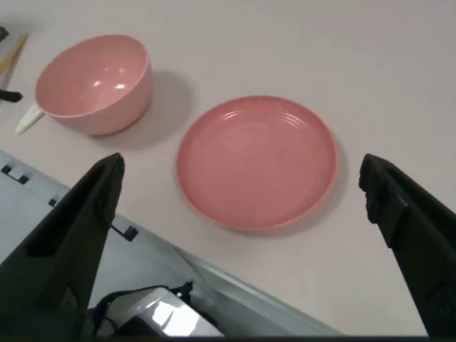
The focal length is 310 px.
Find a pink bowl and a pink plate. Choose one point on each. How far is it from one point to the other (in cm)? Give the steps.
Pink bowl: at (98, 83), depth: about 42.4 cm
Pink plate: at (256, 159), depth: about 34.2 cm
Offset in the image plane: about 23.4 cm
Depth offset = 42.4 - 34.2 = 8.2 cm
Straight-line distance = sqrt(offset in the image plane^2 + depth offset^2) = sqrt(23.4^2 + 8.2^2) = 24.8 cm
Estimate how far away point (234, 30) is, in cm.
46.5
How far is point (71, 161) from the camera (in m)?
0.393
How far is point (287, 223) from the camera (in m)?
0.287
